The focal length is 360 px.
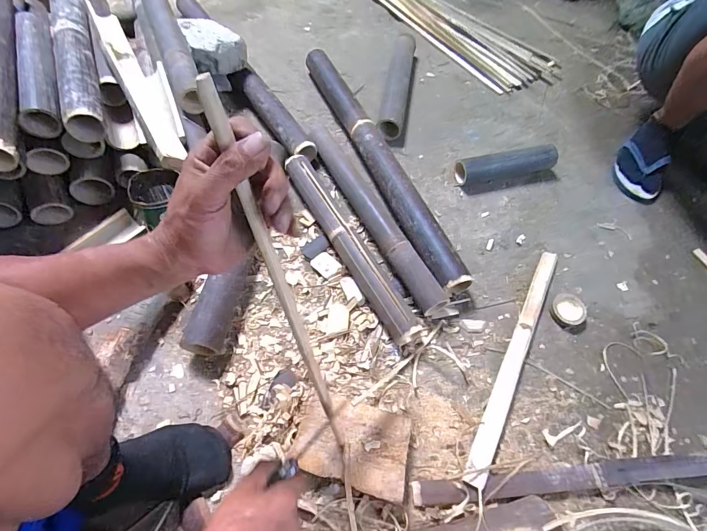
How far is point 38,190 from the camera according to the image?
71.4 centimetres

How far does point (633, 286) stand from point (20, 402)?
0.92 m

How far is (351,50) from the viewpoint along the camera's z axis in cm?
117.7

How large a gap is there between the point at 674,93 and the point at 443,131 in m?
0.48

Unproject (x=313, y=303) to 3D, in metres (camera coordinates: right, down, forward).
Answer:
(-0.075, 0.071, 0.684)

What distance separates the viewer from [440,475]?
545 mm

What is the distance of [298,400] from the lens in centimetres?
58.7

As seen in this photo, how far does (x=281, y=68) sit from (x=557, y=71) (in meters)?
0.83

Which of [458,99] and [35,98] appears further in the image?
[458,99]

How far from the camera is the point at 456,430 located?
0.58m

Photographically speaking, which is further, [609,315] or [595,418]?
[609,315]

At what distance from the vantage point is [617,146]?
914 millimetres

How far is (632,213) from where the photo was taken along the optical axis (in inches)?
31.90

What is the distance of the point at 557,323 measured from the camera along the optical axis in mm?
681

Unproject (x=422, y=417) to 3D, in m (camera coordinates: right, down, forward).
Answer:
(0.113, 0.248, 0.590)

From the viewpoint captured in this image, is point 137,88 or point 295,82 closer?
point 137,88

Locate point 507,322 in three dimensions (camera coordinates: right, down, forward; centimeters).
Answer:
(29.1, 10.8, 68.2)

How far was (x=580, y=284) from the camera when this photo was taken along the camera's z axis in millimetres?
726

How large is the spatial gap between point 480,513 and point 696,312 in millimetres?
595

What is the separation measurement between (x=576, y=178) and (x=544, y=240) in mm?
216

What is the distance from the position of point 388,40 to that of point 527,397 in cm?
110.7

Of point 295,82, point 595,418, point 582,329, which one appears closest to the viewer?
point 595,418

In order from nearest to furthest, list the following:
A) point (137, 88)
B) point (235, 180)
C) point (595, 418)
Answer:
point (235, 180), point (595, 418), point (137, 88)
